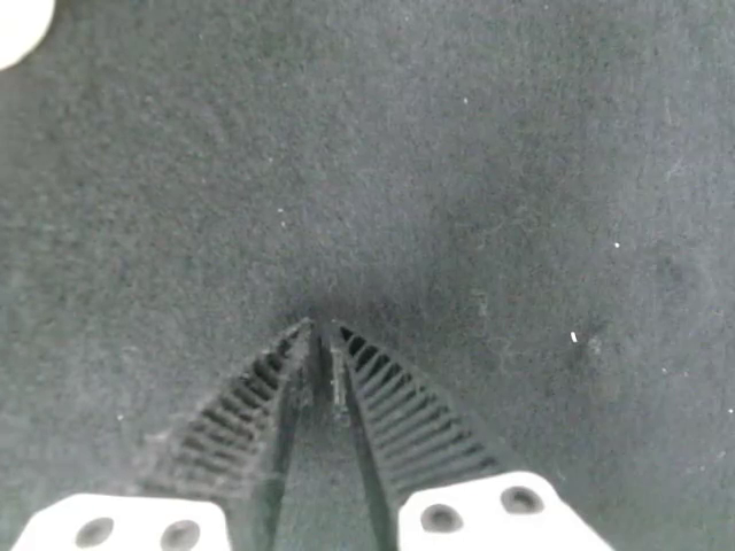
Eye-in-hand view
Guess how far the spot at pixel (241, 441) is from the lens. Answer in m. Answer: Approximately 0.090 metres.
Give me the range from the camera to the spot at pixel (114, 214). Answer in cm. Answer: Depth: 12.3 centimetres.
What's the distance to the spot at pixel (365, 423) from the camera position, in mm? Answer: Its depth is about 95 millimetres.
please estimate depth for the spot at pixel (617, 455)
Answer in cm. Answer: Roughly 15.4 centimetres from the viewpoint.
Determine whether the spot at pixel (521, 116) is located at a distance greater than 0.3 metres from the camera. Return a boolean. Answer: false
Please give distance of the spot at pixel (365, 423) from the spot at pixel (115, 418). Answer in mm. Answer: That's roughly 67 millimetres.
